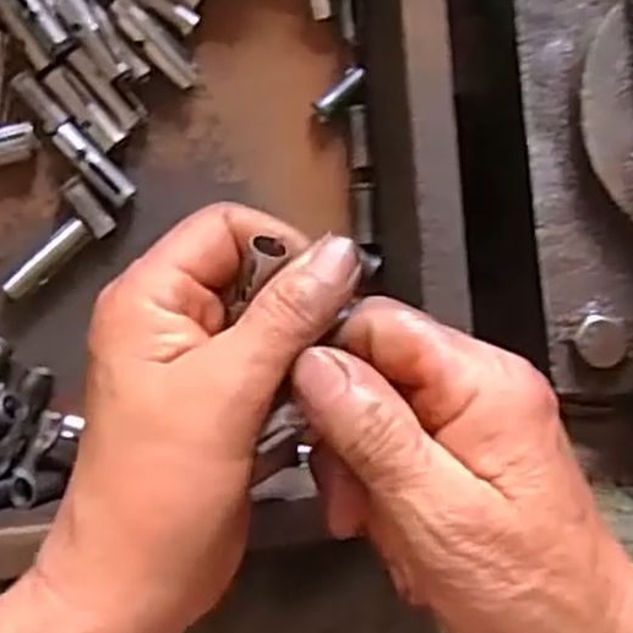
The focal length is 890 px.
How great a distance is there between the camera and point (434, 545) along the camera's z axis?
0.745 ft

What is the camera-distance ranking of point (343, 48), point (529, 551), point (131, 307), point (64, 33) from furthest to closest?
point (343, 48), point (64, 33), point (131, 307), point (529, 551)

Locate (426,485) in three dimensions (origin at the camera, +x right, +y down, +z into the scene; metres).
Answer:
(0.028, 0.042, 0.231)

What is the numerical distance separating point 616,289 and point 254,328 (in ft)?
0.538

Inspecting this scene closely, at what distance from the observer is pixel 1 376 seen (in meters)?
0.339

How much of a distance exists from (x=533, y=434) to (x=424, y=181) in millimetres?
112

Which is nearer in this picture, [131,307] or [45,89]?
[131,307]

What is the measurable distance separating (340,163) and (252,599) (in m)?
0.178

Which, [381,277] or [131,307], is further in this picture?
[381,277]

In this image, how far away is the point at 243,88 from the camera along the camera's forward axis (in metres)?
0.356

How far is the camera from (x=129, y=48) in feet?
1.097

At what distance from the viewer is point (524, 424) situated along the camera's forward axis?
0.236 meters

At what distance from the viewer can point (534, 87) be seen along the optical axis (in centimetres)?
33.8

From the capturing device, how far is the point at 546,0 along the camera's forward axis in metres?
0.341

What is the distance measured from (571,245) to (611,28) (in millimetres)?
84

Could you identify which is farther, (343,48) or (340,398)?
(343,48)

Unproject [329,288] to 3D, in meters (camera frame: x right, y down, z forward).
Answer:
(0.004, -0.008, 0.251)

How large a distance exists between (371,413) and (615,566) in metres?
0.075

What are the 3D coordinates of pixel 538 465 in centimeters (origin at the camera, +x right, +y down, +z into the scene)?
(5.7, 3.8, 23.3)

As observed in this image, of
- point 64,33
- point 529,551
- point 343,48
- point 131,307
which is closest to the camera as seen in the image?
point 529,551

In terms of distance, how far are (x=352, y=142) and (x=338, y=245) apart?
116 mm

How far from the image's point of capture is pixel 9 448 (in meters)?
0.331

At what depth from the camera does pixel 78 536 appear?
0.769 feet
